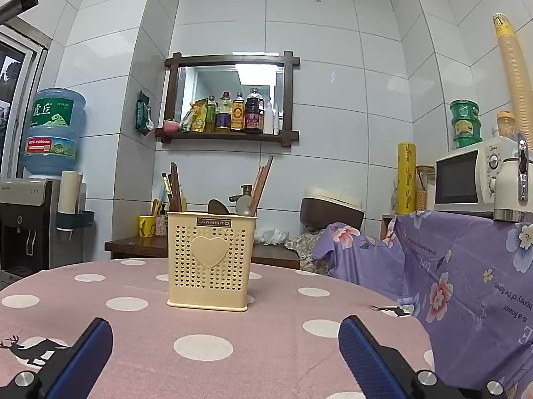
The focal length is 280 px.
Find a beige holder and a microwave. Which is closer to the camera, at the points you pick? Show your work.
Beige holder: pixel (210, 249), depth ≈ 44.7 cm
Microwave: pixel (466, 185), depth ≈ 73.1 cm
Compare the depths: 44.7 < 73.1
Closer to the camera: beige holder
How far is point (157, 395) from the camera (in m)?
0.22
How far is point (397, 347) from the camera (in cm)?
31.3
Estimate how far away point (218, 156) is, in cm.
150.1
